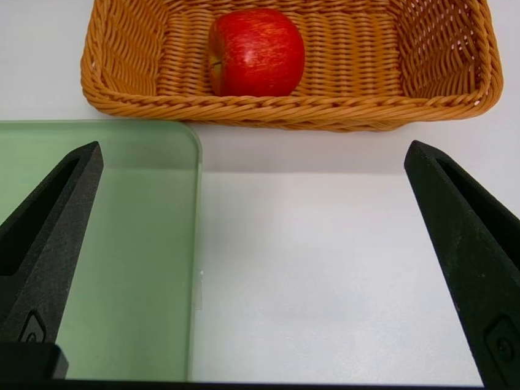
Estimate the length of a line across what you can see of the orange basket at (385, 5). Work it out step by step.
True size ~ 29.6 cm
Edge pixels: (86, 39), (495, 39)
Apparent size = 495 - 86 = 409 px
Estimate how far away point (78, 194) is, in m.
0.10
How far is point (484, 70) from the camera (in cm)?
26.8
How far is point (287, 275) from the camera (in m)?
0.31
